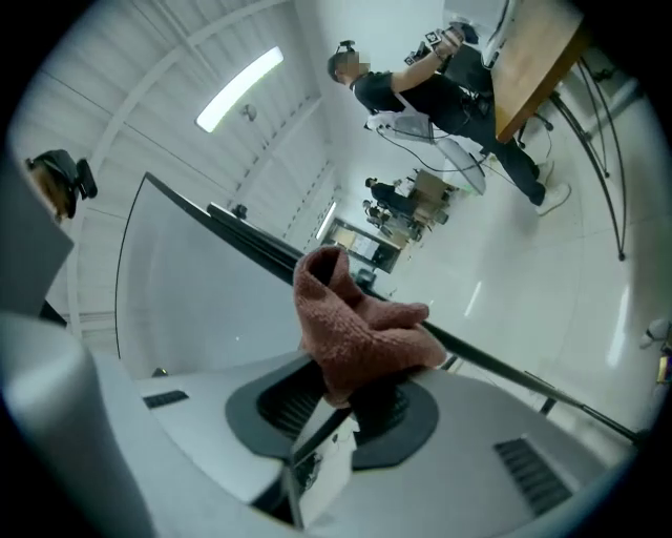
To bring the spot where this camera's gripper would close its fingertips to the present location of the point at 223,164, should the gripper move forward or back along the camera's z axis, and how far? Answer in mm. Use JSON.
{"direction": "forward", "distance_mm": 1372}

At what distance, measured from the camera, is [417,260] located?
2795 millimetres

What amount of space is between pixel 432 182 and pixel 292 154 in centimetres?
250.7

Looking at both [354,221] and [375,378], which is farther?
[354,221]

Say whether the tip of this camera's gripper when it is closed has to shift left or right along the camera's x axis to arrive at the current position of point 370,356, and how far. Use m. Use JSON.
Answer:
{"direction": "right", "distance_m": 0.023}

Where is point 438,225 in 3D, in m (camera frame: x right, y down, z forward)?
(1.855, -0.765, 2.474)

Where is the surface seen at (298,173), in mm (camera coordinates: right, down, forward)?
(-707, -1892, 2861)

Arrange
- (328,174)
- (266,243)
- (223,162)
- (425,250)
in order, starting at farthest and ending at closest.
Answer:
(328,174)
(425,250)
(223,162)
(266,243)

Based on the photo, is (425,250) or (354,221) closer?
(425,250)

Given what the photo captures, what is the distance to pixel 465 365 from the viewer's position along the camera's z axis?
2.298ft

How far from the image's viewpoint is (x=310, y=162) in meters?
2.965

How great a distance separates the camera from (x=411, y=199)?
257.5 cm

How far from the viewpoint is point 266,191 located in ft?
7.863

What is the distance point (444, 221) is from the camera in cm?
222.8

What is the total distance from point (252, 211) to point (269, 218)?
48.2 cm

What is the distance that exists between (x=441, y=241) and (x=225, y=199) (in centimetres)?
312.3

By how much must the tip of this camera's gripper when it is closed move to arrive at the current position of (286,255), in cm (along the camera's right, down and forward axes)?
(-4.7, -6.7, 6.7)

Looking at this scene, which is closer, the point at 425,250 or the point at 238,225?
the point at 238,225

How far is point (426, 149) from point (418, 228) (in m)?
1.906

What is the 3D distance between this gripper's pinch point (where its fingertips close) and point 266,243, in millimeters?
132

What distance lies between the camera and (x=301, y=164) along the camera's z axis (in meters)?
2.788

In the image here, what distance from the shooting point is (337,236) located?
4729mm

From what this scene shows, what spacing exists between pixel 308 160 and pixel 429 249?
2895 millimetres

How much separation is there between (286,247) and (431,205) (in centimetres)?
313.6

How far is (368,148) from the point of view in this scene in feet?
8.537

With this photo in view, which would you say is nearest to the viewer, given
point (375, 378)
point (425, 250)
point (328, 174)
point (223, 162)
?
point (375, 378)

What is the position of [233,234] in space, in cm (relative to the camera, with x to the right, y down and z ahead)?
(-13.4, -4.5, 18.9)
